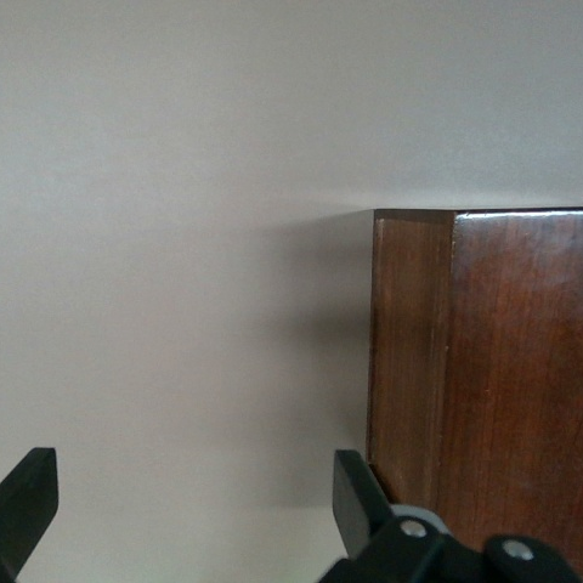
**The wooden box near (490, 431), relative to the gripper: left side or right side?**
right

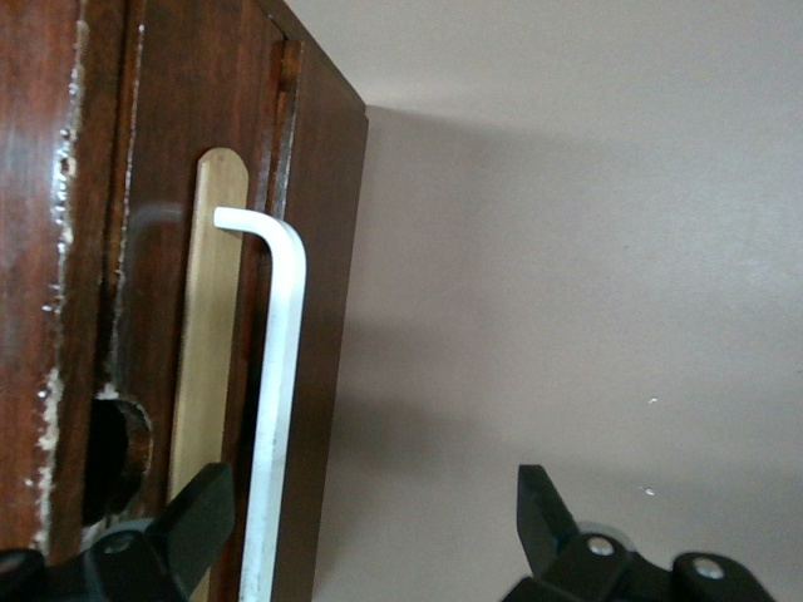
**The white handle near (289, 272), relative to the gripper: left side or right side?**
left

